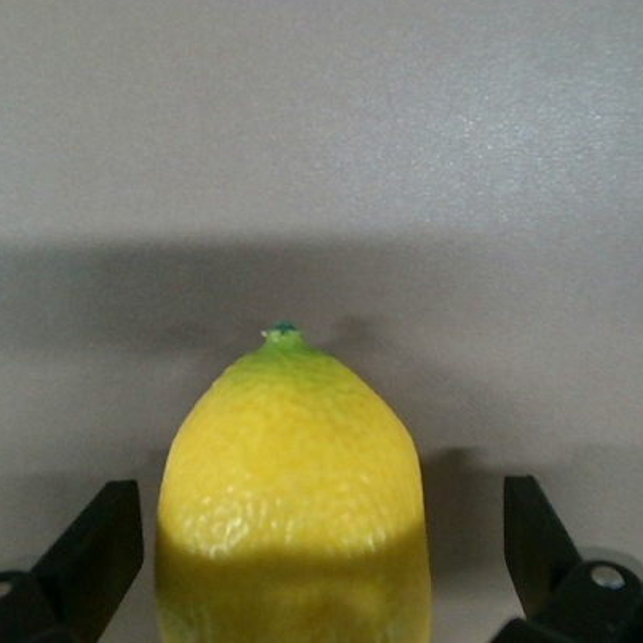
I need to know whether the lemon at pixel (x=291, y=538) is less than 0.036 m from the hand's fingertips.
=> Nope
